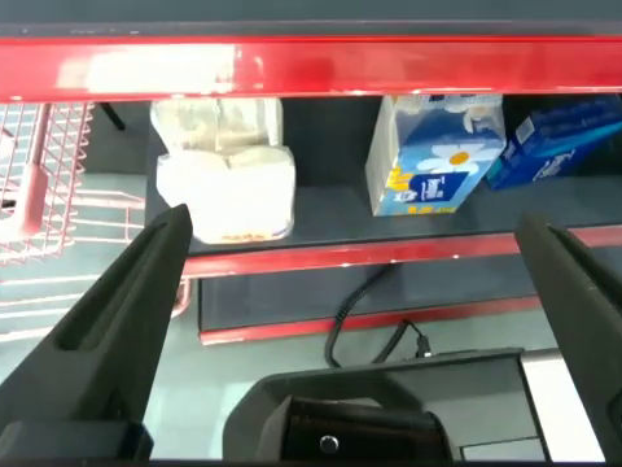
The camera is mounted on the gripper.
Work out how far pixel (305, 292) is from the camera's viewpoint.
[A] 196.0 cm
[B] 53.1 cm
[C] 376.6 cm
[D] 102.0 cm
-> [D]
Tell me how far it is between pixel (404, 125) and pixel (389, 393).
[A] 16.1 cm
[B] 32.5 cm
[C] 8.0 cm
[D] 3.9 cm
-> [B]
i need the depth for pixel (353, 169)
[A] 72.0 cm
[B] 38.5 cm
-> [A]
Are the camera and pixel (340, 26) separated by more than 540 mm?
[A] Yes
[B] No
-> [B]
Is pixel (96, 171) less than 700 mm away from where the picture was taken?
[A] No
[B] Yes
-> [A]
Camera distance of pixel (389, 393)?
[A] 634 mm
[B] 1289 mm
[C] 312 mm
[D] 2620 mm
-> [C]
